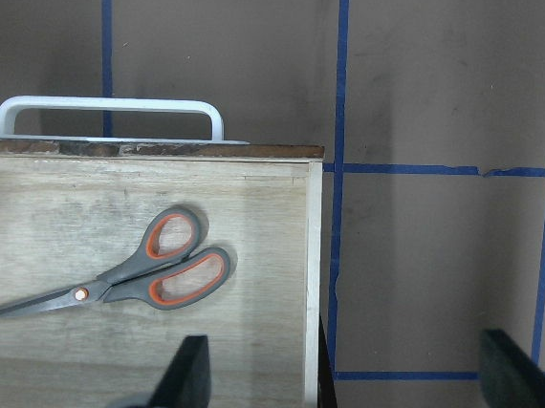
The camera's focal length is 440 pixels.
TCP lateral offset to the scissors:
left 14.8cm
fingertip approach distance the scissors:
19.1cm
